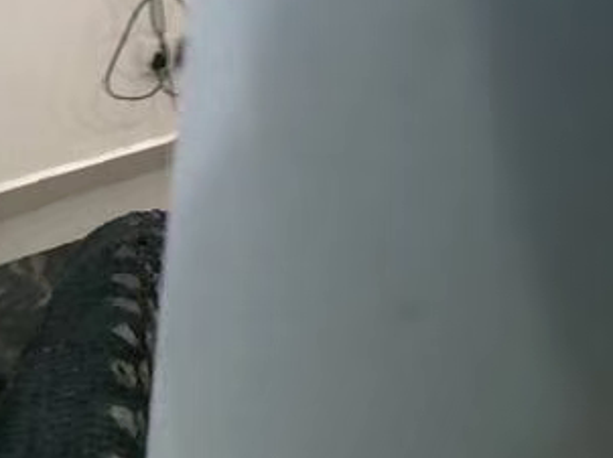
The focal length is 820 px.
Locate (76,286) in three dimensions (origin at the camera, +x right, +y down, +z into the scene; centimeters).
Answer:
(-2.4, 0.6, 8.5)

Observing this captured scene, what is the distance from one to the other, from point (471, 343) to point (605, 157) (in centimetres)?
1.4

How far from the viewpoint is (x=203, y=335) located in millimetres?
64

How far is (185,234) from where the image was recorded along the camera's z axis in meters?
0.064

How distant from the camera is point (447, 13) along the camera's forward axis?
50mm

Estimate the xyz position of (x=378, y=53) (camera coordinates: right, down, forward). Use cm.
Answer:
(0.4, -1.1, 5.1)

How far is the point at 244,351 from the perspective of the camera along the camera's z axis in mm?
63

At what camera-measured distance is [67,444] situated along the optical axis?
0.066 metres

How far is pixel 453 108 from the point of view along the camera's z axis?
52 mm

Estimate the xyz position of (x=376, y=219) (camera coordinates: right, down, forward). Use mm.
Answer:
(5, -1, 54)

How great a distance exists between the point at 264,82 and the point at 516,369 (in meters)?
0.025

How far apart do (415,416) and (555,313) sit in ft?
0.038

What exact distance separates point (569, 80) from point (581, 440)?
0.024 meters

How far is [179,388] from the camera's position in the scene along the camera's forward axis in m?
0.067

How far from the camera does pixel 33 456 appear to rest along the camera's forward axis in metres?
0.066

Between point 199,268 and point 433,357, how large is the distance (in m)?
0.019

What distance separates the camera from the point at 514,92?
52 mm
